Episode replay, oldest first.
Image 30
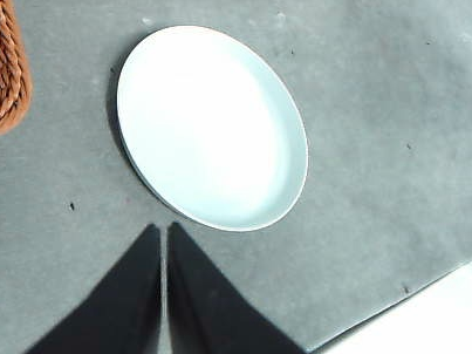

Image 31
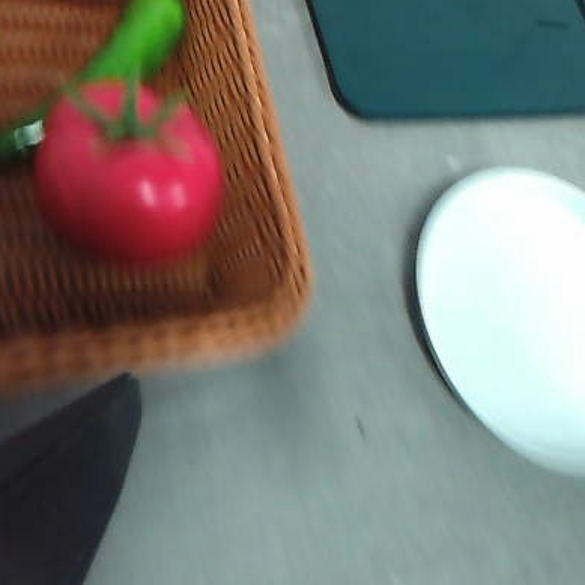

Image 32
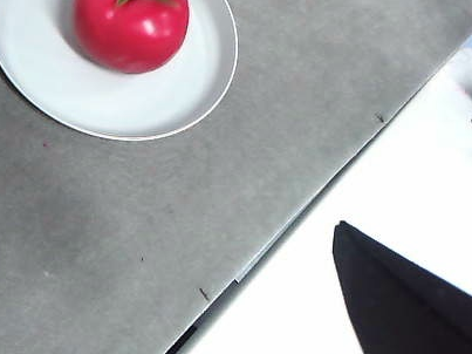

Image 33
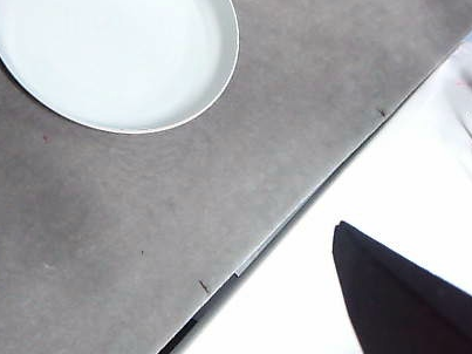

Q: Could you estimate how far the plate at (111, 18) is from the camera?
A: 39.3cm
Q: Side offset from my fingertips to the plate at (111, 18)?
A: Left: 4.0cm
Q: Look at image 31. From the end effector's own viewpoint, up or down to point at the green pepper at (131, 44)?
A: Up
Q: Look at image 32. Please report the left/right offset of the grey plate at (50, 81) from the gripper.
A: Left: 7.8cm
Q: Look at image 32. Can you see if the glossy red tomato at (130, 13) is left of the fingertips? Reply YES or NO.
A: YES
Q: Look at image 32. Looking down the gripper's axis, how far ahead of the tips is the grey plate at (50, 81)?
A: 24.1cm
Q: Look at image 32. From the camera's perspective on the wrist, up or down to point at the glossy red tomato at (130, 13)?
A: Up
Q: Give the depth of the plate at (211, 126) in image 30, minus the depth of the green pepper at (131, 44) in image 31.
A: 10.3cm
